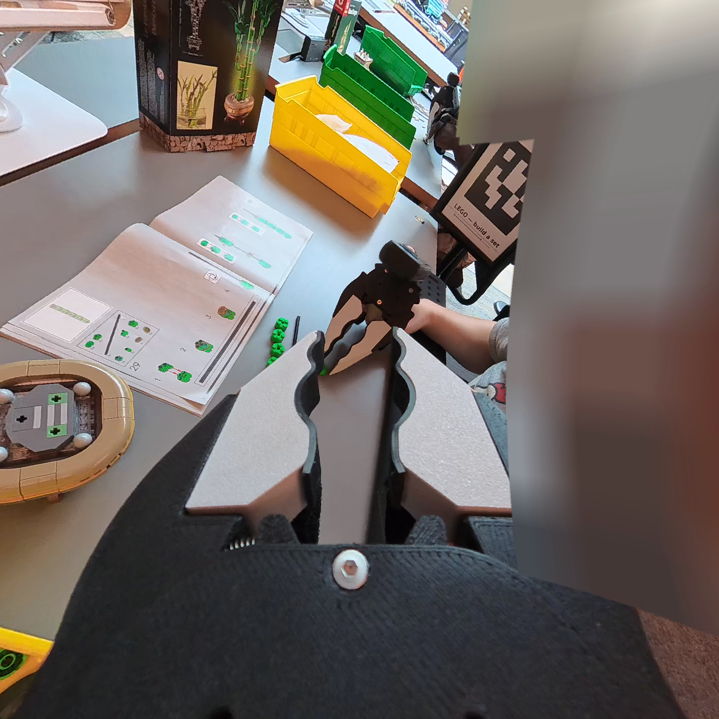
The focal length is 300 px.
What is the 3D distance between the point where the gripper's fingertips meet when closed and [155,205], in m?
0.423

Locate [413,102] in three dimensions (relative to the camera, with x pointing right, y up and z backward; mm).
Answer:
(260, 1226, -1438)

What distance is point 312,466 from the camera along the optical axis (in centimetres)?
7.2

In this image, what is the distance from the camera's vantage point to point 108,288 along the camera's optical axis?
12.61 inches

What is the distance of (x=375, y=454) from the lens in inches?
14.94

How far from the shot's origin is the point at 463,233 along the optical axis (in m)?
0.819

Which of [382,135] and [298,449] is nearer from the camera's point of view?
[298,449]

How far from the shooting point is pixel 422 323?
18.80 inches

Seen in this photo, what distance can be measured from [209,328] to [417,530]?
35.6 centimetres

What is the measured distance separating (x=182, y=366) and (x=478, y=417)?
32.1 cm

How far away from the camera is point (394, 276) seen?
38.7 cm

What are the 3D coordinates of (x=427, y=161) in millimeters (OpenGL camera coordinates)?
(243, 706, -1073)

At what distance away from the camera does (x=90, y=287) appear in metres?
0.312

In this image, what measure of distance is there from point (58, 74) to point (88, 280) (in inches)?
15.43

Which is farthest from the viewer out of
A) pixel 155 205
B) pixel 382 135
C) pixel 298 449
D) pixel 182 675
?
pixel 382 135

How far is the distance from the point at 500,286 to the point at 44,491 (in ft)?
9.681

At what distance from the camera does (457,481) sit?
68 millimetres

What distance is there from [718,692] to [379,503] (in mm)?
245

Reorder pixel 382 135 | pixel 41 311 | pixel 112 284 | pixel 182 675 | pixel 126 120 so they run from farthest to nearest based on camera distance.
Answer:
1. pixel 382 135
2. pixel 126 120
3. pixel 112 284
4. pixel 41 311
5. pixel 182 675

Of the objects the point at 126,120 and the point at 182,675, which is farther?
the point at 126,120

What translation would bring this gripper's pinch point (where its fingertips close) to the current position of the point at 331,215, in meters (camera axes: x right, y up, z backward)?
(-0.057, 0.280, -0.463)

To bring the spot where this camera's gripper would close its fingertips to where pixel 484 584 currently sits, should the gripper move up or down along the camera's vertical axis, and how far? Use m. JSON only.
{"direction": "down", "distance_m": 0.050}

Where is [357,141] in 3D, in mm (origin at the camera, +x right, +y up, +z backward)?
(-4, 495, -685)

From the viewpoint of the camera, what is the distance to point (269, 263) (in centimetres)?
45.8

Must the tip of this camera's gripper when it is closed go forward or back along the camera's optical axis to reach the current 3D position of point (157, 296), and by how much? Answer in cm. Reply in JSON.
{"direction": "forward", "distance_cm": 18.8}

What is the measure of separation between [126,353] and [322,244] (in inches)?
14.24
